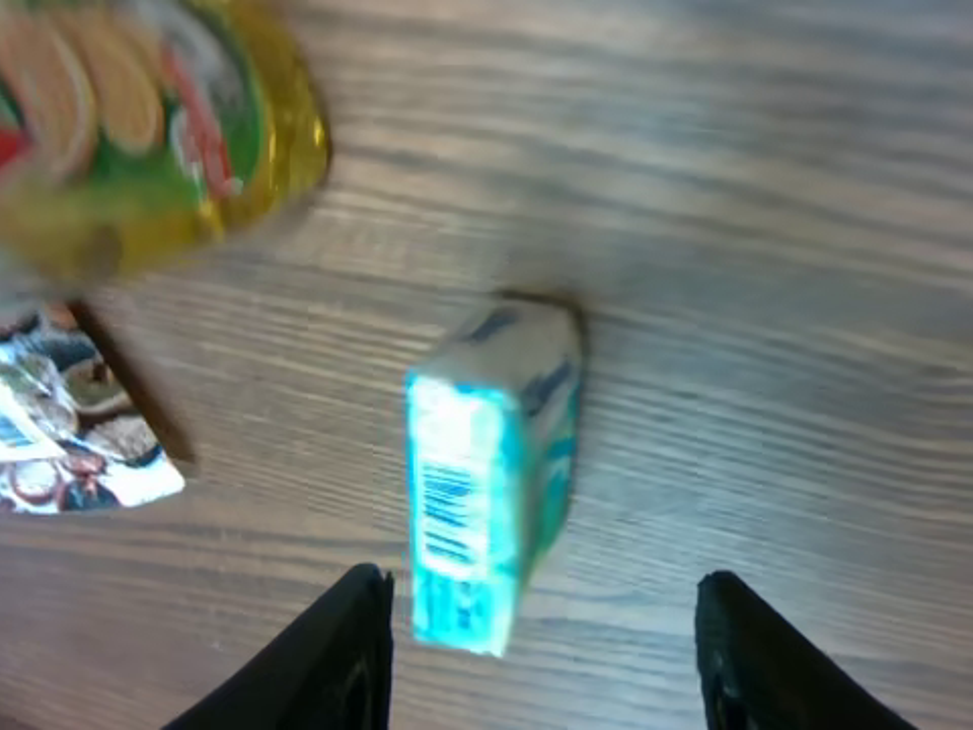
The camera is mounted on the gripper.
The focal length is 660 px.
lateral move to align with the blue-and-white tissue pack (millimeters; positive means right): -13
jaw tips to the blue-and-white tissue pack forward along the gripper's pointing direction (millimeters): 43
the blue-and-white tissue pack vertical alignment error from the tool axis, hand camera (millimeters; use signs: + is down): -13
